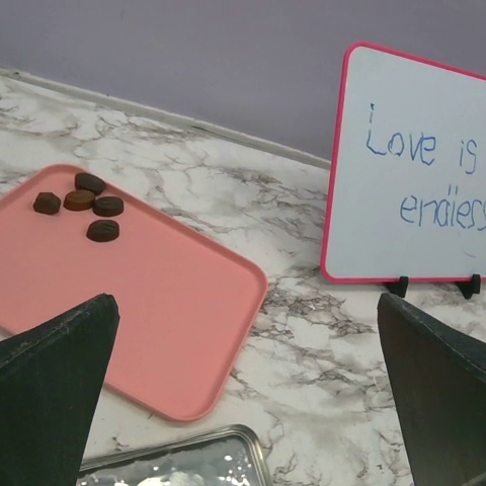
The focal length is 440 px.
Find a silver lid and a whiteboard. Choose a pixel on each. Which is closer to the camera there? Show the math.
Silver lid: pixel (178, 466), depth ≈ 37.9 cm
Whiteboard: pixel (441, 172), depth ≈ 61.7 cm
Compare the depths: 37.9 < 61.7
Closer: silver lid
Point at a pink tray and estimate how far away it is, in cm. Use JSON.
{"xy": [139, 294], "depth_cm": 47.3}
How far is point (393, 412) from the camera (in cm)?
50.0
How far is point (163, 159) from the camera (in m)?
0.63
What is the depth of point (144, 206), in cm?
54.7
